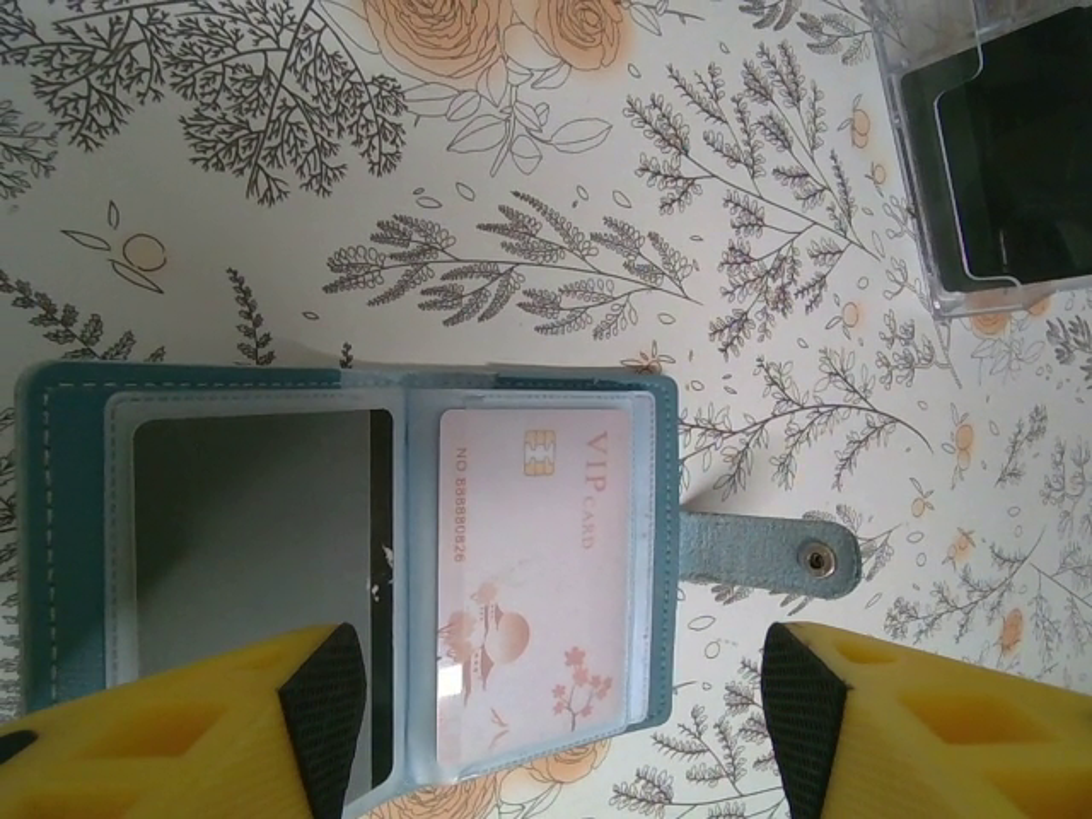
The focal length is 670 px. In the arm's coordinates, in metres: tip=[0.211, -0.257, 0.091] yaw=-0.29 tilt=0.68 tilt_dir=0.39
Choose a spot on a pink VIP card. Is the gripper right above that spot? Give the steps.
Pink VIP card: pixel (533, 638)
Where the gripper would land: (407, 554)
Error right in the picture ≈ 0.032 m
Error up in the picture ≈ -0.027 m
Picture right, in the arm's axes = (cos(yaw), sin(yaw)) = (cos(-0.29), sin(-0.29)) = (0.958, -0.286)
Picture up, in the arm's axes = (-sin(yaw), cos(yaw)) = (0.286, 0.958)
Move = error right × picture right + error up × picture up = 0.032 × (0.958, -0.286) + (-0.027) × (0.286, 0.958) = (0.023, -0.035) m
Goal = tip + move = (0.211, -0.257) + (0.023, -0.035) = (0.234, -0.292) m
Distance to move = √(0.023² + (-0.035)²) = 0.042 m
Lined up (within 0.02 m)? 0.042 ≥ 0.02, so no
